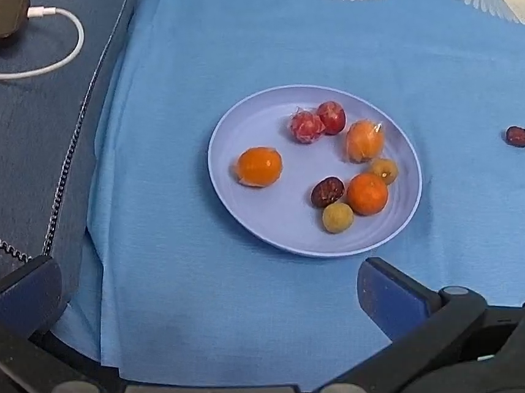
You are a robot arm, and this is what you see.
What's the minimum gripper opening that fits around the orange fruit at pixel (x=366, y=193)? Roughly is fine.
About 4 centimetres, judging by the image.
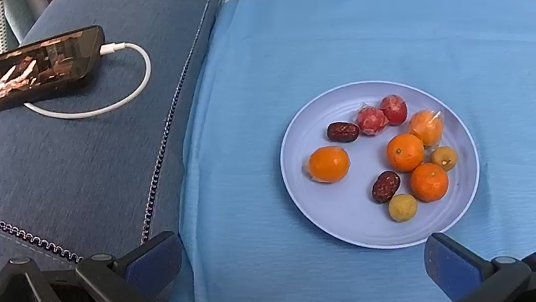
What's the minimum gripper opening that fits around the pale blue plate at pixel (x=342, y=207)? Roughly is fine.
About 20 centimetres, judging by the image.
